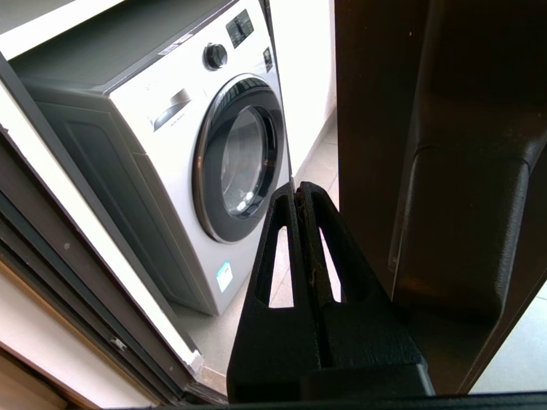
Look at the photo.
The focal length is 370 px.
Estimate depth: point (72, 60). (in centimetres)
Approx. 81.5 centimeters.
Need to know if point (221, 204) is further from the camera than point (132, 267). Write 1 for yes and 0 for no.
1
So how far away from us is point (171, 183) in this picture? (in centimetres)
Approx. 83.2 centimeters.
